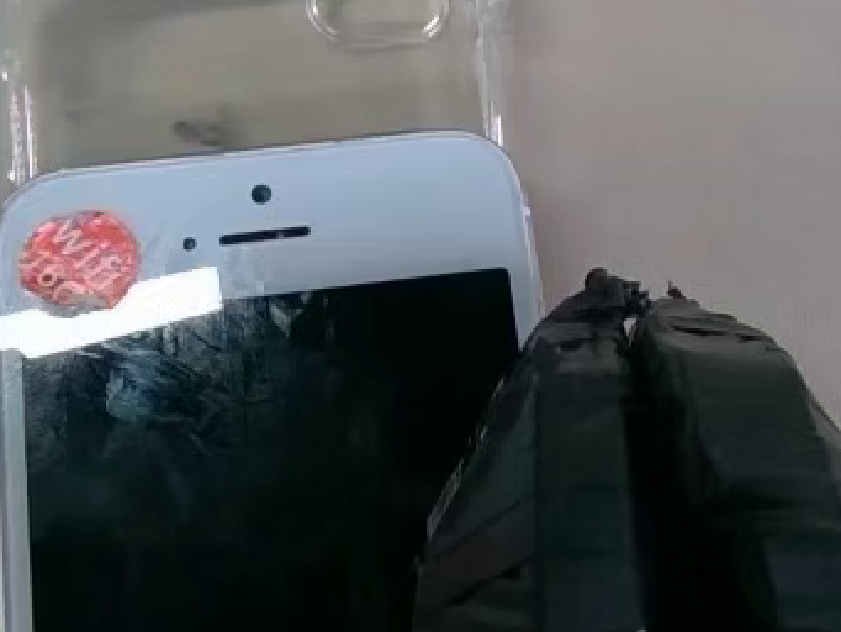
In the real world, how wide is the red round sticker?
1.1 centimeters
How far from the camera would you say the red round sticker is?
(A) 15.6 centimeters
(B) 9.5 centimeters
(B) 9.5 centimeters
